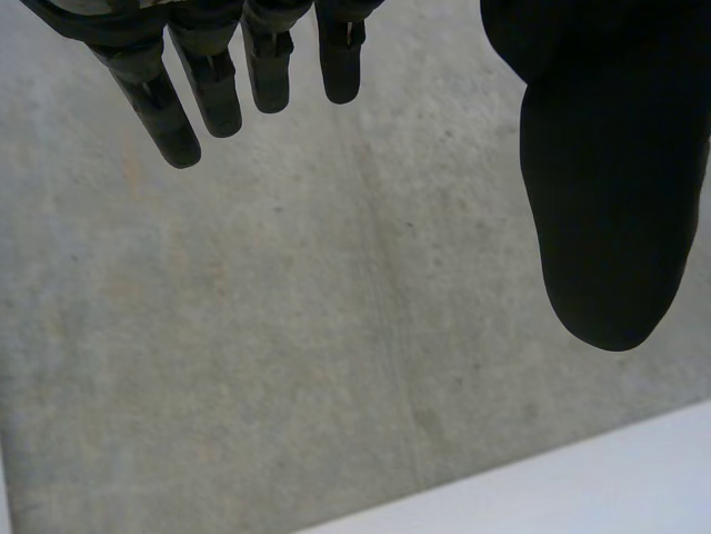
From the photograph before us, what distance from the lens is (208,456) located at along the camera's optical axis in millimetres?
642

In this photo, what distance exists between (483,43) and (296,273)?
56.1 cm

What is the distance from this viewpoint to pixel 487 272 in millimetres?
759

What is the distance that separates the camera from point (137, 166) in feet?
2.220

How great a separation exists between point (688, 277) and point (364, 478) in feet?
2.336

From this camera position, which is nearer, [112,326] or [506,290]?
[112,326]

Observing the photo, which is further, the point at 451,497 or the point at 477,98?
the point at 477,98

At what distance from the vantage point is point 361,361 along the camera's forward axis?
2.298ft

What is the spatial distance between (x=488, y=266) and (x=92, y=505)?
706 millimetres

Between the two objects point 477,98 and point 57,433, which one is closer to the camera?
point 57,433

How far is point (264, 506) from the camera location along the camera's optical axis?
25.46 inches

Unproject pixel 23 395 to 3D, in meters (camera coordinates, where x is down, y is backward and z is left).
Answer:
(0.176, -0.610, 0.470)

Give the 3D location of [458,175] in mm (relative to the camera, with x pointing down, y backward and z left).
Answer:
(-169, -773, -180)

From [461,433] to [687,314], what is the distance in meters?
0.501

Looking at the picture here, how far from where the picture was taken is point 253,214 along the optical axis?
70.0cm

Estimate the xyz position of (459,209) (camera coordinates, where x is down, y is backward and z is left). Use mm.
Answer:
(-107, -765, -180)

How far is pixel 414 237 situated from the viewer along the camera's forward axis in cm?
74.3

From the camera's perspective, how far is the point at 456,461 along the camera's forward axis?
2.317ft

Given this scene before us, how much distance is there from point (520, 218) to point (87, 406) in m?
0.759

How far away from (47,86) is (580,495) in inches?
38.16

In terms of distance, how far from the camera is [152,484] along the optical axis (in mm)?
624
